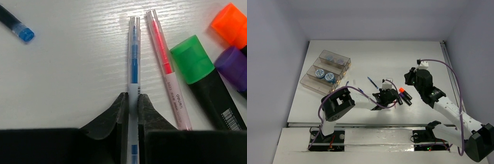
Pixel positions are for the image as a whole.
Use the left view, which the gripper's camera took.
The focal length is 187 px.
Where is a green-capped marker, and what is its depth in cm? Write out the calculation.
Location: (203, 81)
Opposite edges: (195, 97), (222, 81)
Size in pixels = sqrt((222 - 195)**2 + (97 - 81)**2) = 31 px
True size ~ 2.5 cm
Depth = focal length * true size / size in pixels = 187 * 2.5 / 31 = 15.1 cm
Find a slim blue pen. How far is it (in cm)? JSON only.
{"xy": [133, 57], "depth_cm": 15.0}
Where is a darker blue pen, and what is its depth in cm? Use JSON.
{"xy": [9, 21], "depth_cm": 13.3}
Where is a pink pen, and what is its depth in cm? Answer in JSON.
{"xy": [166, 72], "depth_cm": 15.1}
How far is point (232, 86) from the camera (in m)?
0.165
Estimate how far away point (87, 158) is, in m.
0.043
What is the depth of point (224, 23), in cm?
15.3
